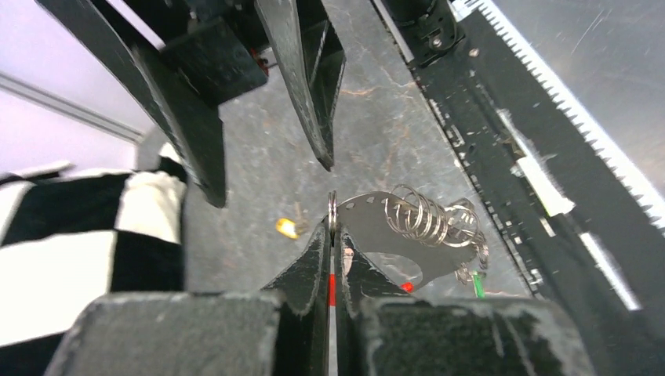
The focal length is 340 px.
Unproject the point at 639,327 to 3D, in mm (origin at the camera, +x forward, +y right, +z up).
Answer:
(273, 245, -112)

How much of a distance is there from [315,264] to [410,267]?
0.32 metres

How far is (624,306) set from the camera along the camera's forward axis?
0.924ft

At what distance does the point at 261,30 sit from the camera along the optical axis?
7.87 inches

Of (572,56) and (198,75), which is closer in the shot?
(198,75)

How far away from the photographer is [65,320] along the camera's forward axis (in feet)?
1.47

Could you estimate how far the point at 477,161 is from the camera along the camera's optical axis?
389mm

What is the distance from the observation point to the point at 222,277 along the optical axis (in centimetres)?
56.4

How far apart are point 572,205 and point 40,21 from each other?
0.93 metres

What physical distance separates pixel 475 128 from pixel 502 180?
73 millimetres

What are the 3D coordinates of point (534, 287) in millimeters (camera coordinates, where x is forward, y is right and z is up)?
(323, 188, -94)

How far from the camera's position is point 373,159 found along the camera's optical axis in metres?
0.47

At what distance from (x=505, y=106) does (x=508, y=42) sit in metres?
0.09

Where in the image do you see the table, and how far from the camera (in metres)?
[393, 117], 0.472 metres

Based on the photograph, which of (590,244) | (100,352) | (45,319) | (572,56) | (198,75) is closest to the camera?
(100,352)

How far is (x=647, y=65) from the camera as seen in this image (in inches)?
12.79

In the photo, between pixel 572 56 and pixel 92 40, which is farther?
pixel 572 56

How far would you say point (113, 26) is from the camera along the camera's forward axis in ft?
0.50
